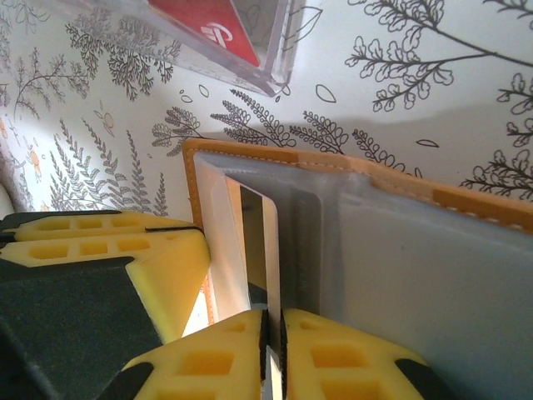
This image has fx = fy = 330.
- Camera view: the red VIP card left or right of the gripper?
- left
- Compute the depth of the red VIP card in camera coordinates.
- 3.1in
